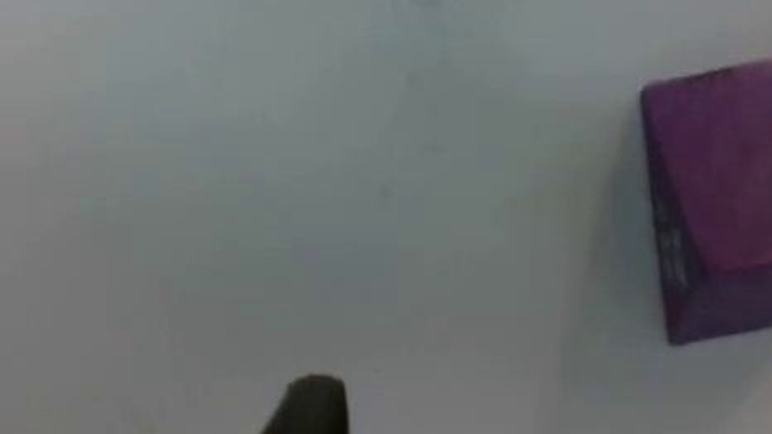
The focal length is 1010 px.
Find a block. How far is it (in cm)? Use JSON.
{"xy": [756, 231], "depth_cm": 18.5}
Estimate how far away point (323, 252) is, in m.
0.21
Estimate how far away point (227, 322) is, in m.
0.21
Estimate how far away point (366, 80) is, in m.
0.20
